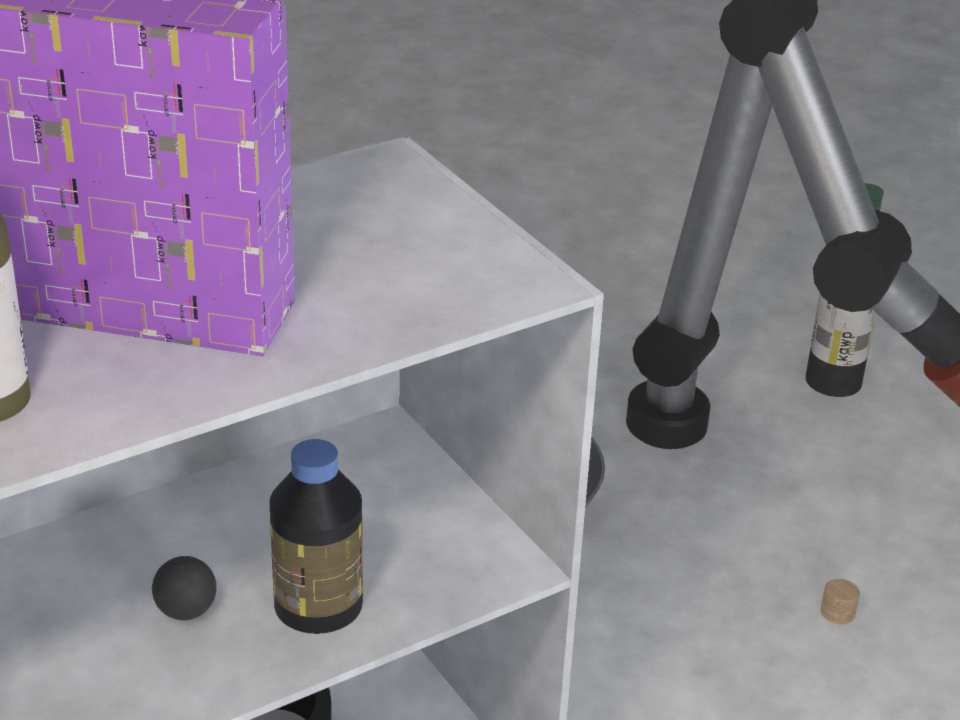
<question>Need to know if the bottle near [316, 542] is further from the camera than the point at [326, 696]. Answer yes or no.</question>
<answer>No.</answer>
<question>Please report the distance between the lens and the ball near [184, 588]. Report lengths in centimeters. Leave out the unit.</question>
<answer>113</answer>
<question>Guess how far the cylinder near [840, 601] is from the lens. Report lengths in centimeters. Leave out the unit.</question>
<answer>151</answer>
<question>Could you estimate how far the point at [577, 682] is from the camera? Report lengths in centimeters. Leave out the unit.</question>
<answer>146</answer>
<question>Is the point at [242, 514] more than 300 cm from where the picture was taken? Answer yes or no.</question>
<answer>No.</answer>
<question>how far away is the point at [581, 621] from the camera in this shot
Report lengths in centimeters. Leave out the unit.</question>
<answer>152</answer>
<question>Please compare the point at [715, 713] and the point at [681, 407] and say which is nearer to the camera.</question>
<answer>point at [715, 713]</answer>
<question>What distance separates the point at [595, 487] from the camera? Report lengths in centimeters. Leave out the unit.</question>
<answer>160</answer>
